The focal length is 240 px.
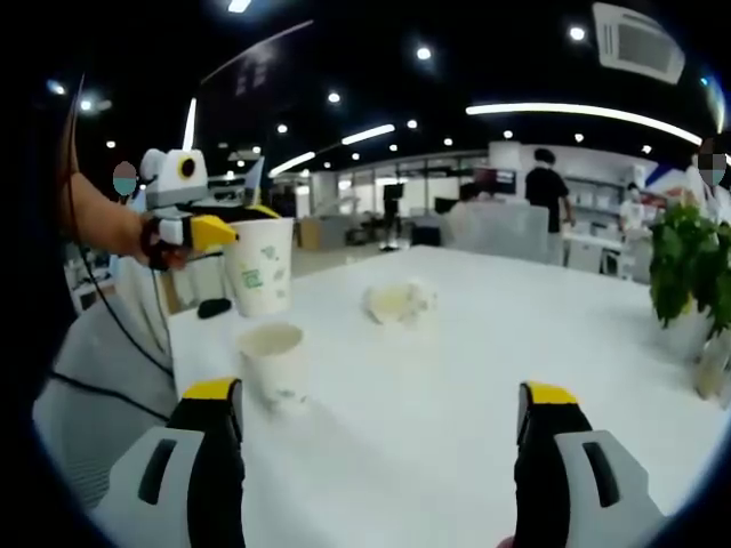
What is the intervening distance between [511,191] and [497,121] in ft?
8.00

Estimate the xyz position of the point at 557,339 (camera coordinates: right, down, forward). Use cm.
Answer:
(33.4, 11.5, 34.6)

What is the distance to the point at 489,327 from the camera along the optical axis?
0.42 m

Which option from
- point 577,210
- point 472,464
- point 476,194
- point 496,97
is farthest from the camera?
point 577,210

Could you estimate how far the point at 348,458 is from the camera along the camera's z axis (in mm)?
183

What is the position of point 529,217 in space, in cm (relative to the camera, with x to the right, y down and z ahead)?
(70.9, -28.1, 94.3)

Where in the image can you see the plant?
(691, 268)

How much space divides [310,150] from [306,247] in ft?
7.85

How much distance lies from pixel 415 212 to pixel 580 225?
3.85m

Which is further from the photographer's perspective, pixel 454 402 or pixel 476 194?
pixel 476 194

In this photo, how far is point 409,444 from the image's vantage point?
198 millimetres

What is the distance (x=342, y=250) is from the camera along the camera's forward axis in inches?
212.13

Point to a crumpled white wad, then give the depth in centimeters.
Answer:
(400,303), 44.9 centimeters

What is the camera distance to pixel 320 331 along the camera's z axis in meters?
0.43

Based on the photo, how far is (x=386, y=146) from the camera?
17.444 feet

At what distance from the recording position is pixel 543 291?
0.58 metres

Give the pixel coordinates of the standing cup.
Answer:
(274,363)

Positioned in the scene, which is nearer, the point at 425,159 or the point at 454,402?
the point at 454,402

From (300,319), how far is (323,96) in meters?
3.91

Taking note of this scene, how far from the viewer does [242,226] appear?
169 millimetres

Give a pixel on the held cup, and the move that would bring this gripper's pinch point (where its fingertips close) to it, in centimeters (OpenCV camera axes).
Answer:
(260,265), offset (-10.6, -6.5, 5.4)
